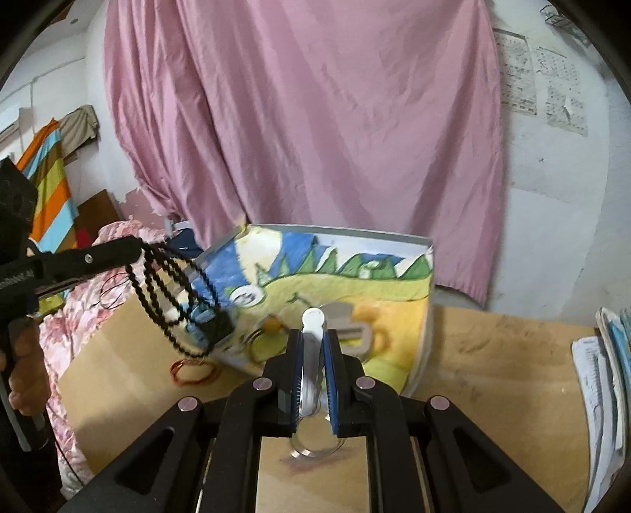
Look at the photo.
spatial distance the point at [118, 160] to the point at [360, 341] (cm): 243.1
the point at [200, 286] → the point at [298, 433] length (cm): 27.3
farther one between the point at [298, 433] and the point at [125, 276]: point at [125, 276]
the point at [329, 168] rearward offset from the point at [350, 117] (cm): 14.7
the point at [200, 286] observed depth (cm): 35.8
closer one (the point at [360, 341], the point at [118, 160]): point at [360, 341]
